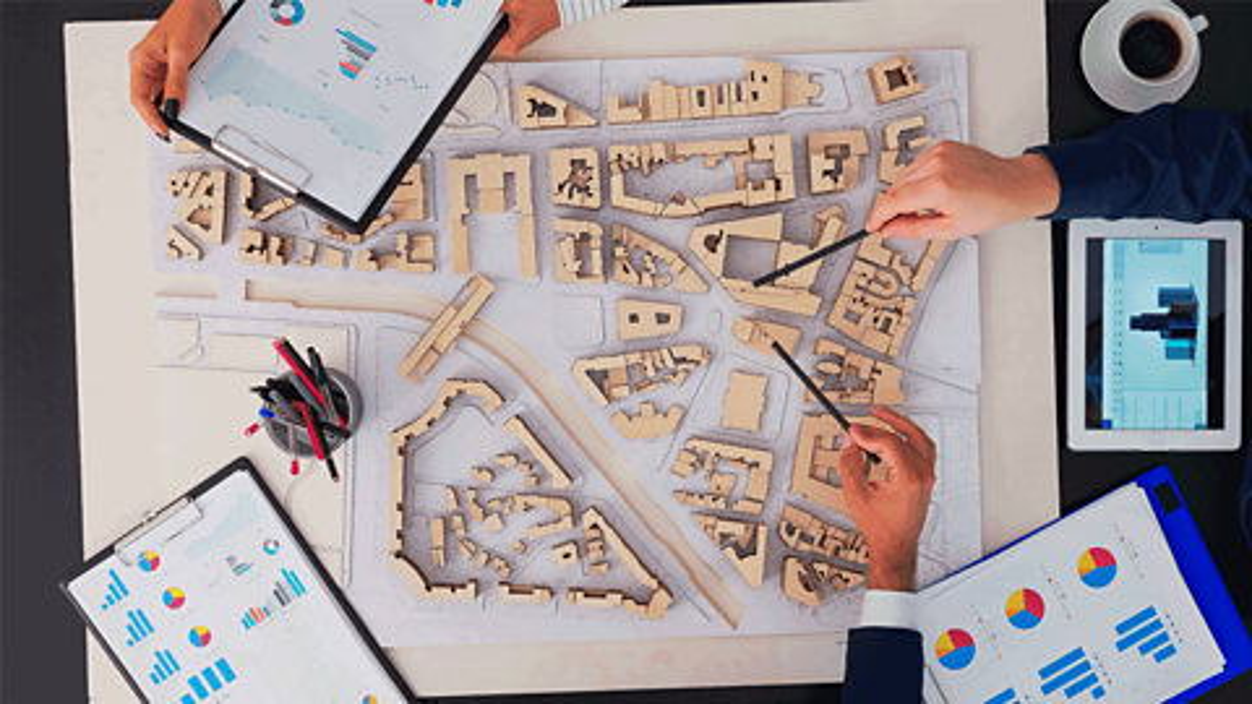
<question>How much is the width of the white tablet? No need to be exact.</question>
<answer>181 mm</answer>
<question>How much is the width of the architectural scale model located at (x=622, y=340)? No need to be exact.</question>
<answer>839 mm</answer>
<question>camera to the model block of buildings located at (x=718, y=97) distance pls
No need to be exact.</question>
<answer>941 mm</answer>
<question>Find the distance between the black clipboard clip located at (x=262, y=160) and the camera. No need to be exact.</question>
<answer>834 mm</answer>
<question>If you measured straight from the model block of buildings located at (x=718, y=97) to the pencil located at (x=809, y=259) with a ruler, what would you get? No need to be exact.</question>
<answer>198 mm</answer>
